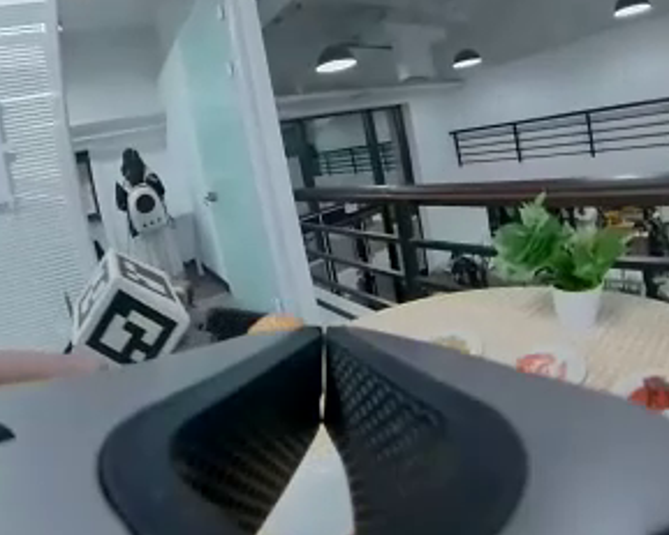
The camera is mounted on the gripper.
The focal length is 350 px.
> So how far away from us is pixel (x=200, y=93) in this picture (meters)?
~2.14 meters
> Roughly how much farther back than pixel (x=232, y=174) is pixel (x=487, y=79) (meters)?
~3.92 meters
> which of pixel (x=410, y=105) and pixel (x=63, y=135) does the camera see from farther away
Pixel (x=410, y=105)
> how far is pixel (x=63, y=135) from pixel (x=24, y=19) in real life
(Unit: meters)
~0.59 meters
